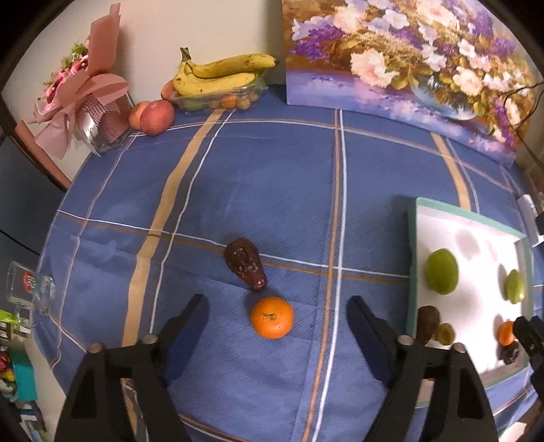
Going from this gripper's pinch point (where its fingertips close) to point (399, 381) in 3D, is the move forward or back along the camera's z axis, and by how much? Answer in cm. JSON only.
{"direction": "back", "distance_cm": 8.3}

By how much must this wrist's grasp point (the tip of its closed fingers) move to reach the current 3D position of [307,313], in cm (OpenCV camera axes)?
(3.3, 3.8, 6.5)

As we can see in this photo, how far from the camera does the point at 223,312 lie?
0.201 meters

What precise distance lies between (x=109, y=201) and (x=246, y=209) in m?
0.268

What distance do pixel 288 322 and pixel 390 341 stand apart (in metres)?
0.116

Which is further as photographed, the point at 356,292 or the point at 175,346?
the point at 356,292

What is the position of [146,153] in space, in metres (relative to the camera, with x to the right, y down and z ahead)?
(-0.247, -0.164, 0.322)

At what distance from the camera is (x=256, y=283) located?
0.651 ft

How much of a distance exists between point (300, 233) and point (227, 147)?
180 millimetres

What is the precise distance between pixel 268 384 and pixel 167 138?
42.8 centimetres

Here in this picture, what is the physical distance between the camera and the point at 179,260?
0.749 ft

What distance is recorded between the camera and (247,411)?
15.7 cm

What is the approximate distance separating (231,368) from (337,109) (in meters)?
0.429

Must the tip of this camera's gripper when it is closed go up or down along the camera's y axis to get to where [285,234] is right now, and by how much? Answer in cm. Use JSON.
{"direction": "up", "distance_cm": 4.0}

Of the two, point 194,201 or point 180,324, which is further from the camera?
point 194,201

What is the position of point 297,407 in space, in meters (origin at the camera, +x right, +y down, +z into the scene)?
(0.022, 0.166, 0.156)

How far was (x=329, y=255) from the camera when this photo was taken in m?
0.217

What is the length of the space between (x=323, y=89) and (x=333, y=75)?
0.115 feet

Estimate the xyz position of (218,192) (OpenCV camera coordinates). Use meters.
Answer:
(-0.074, -0.060, 0.260)

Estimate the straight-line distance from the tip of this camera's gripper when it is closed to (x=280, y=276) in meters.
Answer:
0.083

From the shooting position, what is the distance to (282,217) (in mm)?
239

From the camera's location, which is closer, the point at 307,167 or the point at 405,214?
the point at 405,214

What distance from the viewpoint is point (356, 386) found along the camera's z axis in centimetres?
15.9

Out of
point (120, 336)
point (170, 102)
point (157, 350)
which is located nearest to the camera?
point (157, 350)

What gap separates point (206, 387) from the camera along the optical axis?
16.9 centimetres

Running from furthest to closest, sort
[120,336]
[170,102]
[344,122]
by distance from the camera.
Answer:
1. [170,102]
2. [344,122]
3. [120,336]

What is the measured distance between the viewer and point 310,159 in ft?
0.882
